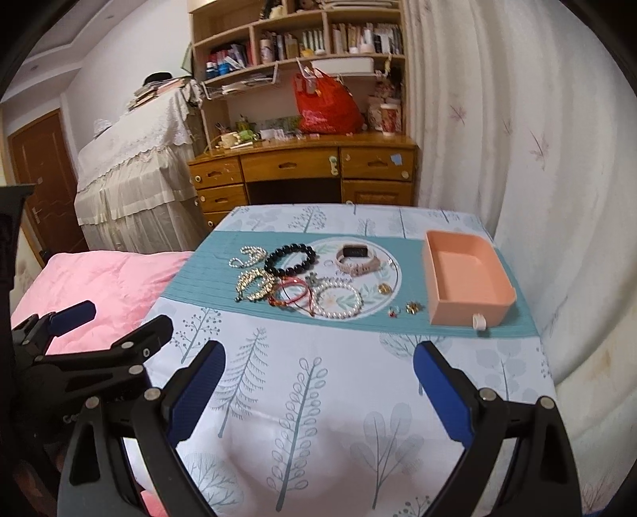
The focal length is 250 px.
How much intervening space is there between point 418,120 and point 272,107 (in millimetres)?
974

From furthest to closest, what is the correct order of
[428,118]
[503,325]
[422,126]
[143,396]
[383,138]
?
[383,138]
[422,126]
[428,118]
[503,325]
[143,396]

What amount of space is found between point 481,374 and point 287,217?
20.16 inches

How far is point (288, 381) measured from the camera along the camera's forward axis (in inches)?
10.51

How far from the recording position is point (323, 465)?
18.8cm

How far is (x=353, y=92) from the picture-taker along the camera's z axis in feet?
3.85

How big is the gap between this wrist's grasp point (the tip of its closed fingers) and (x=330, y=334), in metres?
0.19

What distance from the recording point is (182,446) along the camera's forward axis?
19.8 cm

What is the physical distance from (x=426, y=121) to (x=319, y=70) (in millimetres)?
604

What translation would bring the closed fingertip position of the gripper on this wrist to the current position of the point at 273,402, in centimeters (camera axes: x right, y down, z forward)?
(-5.4, 11.0, 11.8)

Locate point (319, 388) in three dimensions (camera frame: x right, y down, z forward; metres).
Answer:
(-0.001, 0.132, 0.257)

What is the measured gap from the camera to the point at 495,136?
0.39 metres

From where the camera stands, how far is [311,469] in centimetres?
18.6

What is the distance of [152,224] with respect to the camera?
1.29m

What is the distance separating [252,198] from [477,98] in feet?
3.76

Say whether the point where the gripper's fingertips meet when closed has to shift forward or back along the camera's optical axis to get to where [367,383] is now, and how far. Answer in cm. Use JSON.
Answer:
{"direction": "forward", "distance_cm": 12.6}

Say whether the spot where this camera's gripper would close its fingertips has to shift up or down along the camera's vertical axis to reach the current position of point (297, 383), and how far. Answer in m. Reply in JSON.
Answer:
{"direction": "down", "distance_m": 0.092}

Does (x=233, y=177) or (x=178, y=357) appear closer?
(x=178, y=357)

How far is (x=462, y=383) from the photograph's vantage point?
73 mm

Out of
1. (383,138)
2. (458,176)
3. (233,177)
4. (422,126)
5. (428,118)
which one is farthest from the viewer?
(233,177)

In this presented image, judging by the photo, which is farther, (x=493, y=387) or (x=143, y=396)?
(x=493, y=387)

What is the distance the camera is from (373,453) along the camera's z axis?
19.3cm

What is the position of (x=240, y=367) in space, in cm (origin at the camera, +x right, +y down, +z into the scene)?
(-10.2, 12.0, 28.5)

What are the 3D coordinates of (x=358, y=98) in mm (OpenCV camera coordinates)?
(231, -1061, 1183)

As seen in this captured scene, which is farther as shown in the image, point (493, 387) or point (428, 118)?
point (428, 118)

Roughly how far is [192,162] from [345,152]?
2.708 feet

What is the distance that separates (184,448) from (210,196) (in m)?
1.30
